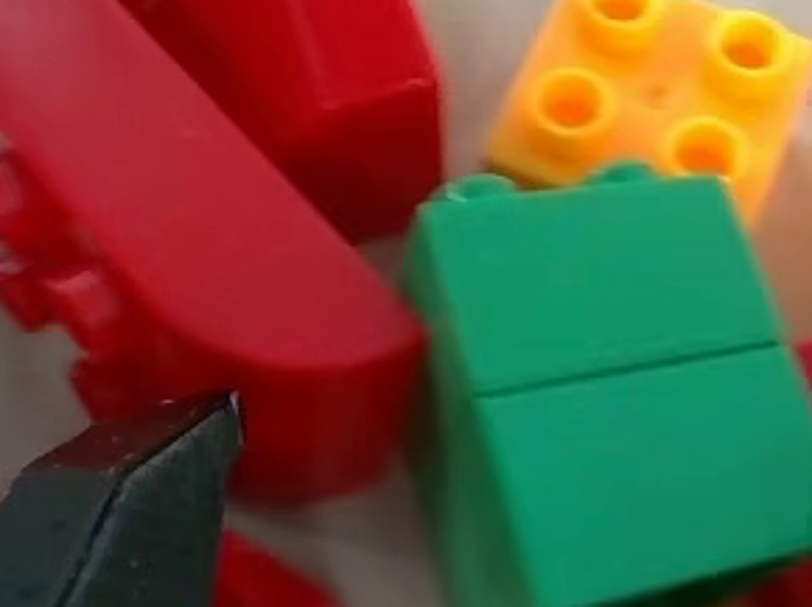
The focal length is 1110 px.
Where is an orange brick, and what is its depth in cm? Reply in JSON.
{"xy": [651, 82], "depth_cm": 12.8}
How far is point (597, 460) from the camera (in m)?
0.096
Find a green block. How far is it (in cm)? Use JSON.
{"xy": [609, 401], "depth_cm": 9.8}
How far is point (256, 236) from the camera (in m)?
0.101
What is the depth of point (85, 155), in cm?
9.9
